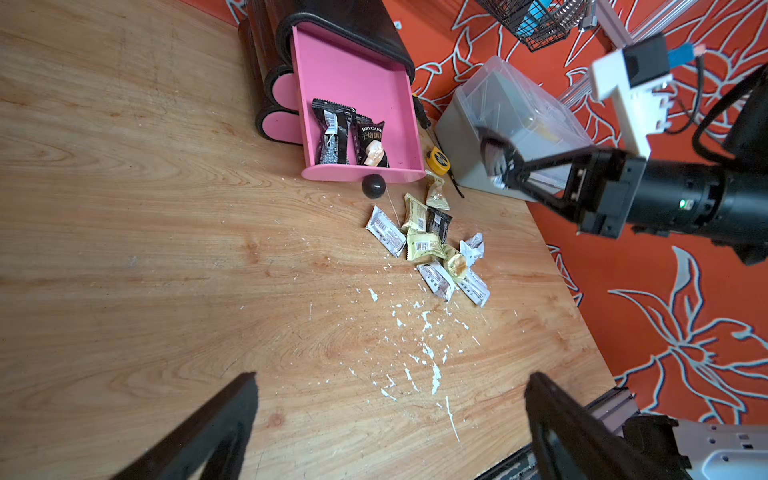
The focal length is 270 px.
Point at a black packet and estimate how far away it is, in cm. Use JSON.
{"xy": [334, 115], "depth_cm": 32.4}
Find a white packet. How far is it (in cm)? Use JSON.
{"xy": [385, 231], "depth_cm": 43.3}
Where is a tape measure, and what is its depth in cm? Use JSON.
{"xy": [438, 162], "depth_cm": 61.9}
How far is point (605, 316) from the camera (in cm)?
69.9
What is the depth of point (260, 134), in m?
0.397
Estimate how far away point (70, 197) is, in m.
0.247
